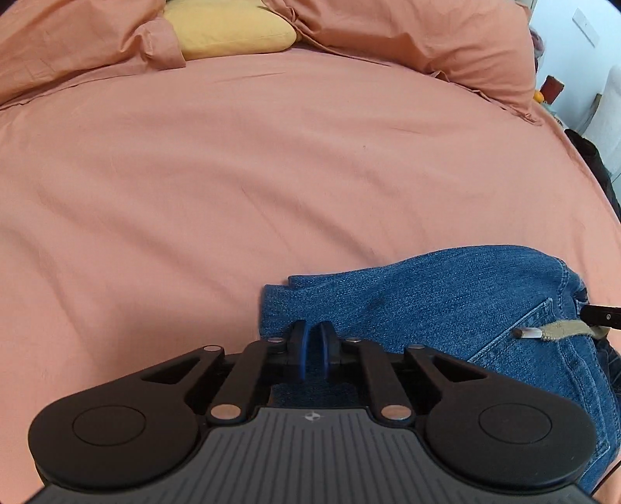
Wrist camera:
[request] How much further from the lens than the orange bed sheet at (232, 186) is the yellow pillow at (229, 30)? Report lengths in cm.
[reply] 11.0
[request] At what distance from the camera does pixel (361, 233) appear? Report lengths in cm.
[reply] 19.2
[request] How far into the scene is pixel (101, 230), counting from the camera? Report lengths in cm.
[reply] 15.5
[request] Does the folded blue jeans at (458, 302) appear closer to the camera than pixel (484, 201) in this picture? Return a boolean.
[reply] true
[request] How far away does pixel (167, 161) sit from the point where this was shot? Report lengths in cm.
[reply] 19.3
[request] Calculate the distance from the yellow pillow at (229, 30) to the orange bed sheet at (232, 186). Report lengths in cm.
[reply] 30.4
[request] Can you tell how far pixel (422, 317) is from the camera? Report lengths in cm.
[reply] 13.7
[request] Is pixel (146, 60) out past 20 centimetres from the camera? Return a boolean.
[reply] true
